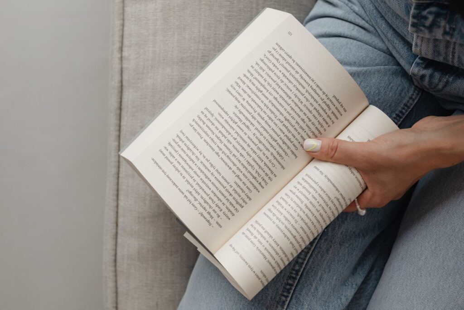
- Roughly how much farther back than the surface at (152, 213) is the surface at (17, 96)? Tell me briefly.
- Close to 15.1 cm.
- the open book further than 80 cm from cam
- No
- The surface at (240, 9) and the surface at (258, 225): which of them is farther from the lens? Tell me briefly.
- Probably the surface at (240, 9).
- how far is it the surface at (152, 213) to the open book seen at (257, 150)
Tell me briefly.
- 19.1 cm
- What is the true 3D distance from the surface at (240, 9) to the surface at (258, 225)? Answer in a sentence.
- It's about 27.7 cm.
